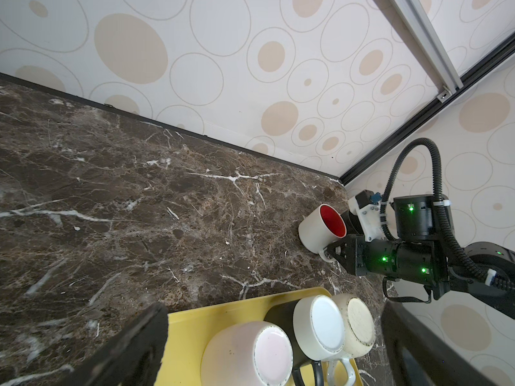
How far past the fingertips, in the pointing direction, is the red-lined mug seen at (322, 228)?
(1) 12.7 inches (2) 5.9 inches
(1)
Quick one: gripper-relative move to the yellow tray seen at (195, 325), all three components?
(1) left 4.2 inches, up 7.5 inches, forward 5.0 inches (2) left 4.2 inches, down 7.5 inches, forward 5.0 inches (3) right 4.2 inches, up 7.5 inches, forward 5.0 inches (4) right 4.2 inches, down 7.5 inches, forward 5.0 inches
(2)
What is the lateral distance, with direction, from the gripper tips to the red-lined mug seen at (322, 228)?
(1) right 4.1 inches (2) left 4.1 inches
(1)
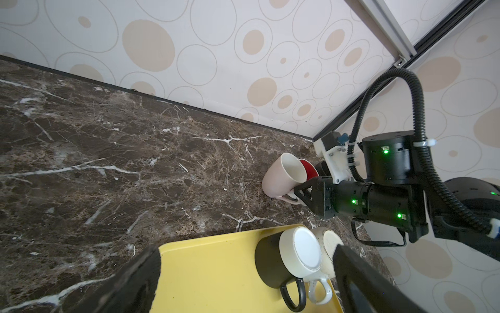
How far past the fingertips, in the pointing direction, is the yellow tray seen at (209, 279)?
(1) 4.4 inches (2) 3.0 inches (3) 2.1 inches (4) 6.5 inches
(1)
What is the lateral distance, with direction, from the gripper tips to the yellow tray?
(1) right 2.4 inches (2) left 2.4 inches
(2)
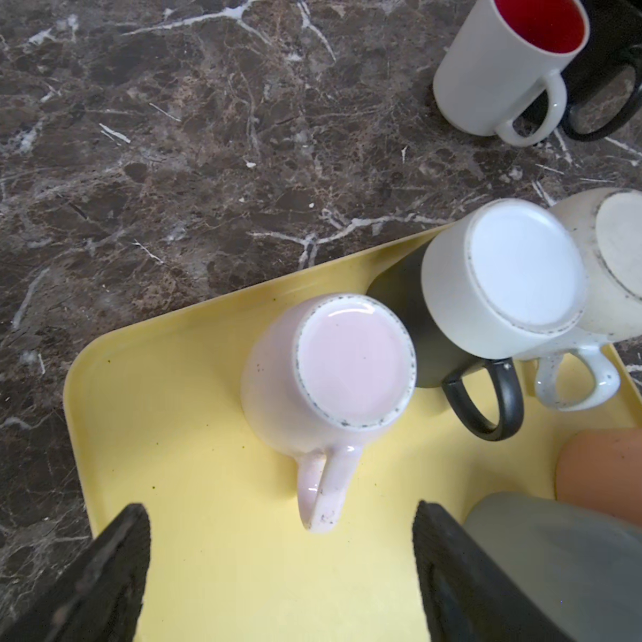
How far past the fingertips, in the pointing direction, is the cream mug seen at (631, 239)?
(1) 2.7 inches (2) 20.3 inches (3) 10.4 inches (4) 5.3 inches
(4)
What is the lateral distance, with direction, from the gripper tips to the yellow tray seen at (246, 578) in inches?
Left 0.8 inches
